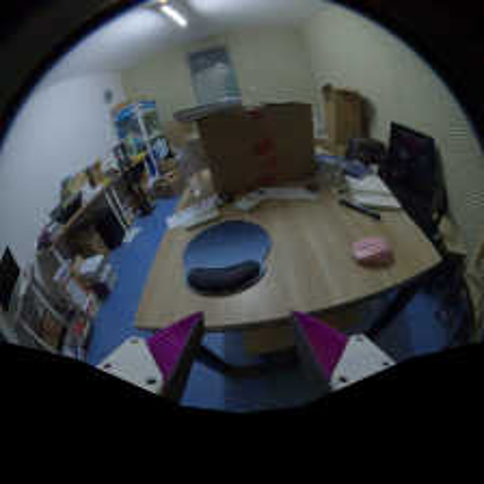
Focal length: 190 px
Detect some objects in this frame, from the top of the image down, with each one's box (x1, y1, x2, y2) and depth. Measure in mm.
1. cardboard box: [322, 84, 361, 147]; 1490 mm
2. cardboard box: [197, 104, 315, 194]; 599 mm
3. cardboard box: [315, 138, 346, 158]; 1897 mm
4. cardboard box: [153, 158, 186, 199]; 2596 mm
5. cardboard box: [84, 160, 106, 188]; 1819 mm
6. open notebook: [344, 175, 402, 210]; 533 mm
7. white remote control: [236, 188, 270, 212]; 613 mm
8. white paper sheet: [264, 188, 320, 199]; 653 mm
9. white paper sheet: [166, 194, 218, 229]; 656 mm
10. white remote control: [184, 210, 220, 231]; 597 mm
11. blue mouse pad: [184, 220, 270, 296]; 450 mm
12. cardboard box: [69, 223, 110, 259]; 1546 mm
13. pink computer mouse: [352, 238, 393, 266]; 326 mm

